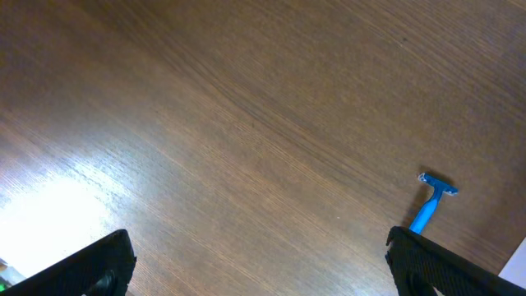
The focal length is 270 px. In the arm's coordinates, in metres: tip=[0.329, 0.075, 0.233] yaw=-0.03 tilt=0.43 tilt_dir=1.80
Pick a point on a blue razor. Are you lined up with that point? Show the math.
Blue razor: pixel (442, 187)
Going straight down, the gripper lands at: (285, 168)
Offset right in the picture: about 0.183 m
Offset up in the picture: about -0.019 m
Picture right, in the arm's axes = (cos(yaw), sin(yaw)) = (cos(-0.03), sin(-0.03)) = (1.000, -0.030)
Picture up, in the arm's axes = (-sin(yaw), cos(yaw)) = (0.030, 1.000)
Move = offset right * picture right + offset up * picture up = 0.183 * (1.000, -0.030) + (-0.019) * (0.030, 1.000) = (0.182, -0.024) m
Goal = tip + move = (0.329, 0.075) + (0.182, -0.024) = (0.511, 0.051) m
Length of the move = sqrt(0.182^2 + (-0.024)^2) = 0.184 m
Lined up (within 0.02 m)? 0.184 >= 0.02, so no
